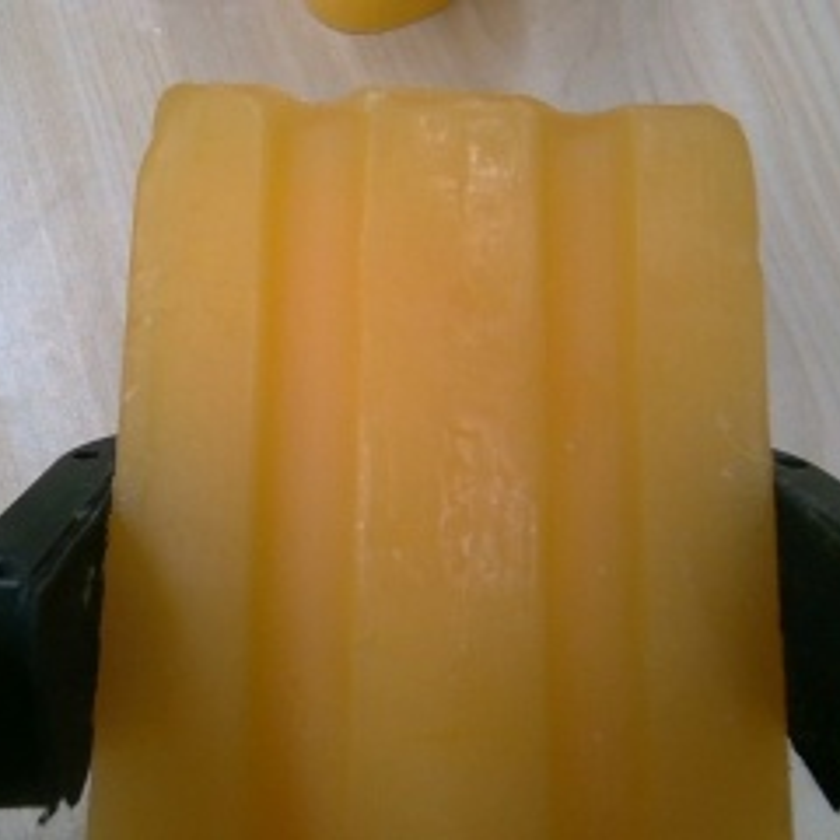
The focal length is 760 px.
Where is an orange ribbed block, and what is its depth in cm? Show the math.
Location: (439, 617)
Endpoints: (120, 463), (768, 463)
Size in the image = 768 - 120 = 648 px
Real size ≈ 6.7 cm
Distance from the camera = focal length × real size / size in the image = 760 × 6.7 / 648 = 7.9 cm
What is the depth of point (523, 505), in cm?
7.6
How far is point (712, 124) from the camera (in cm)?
8.5
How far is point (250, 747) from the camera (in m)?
0.074
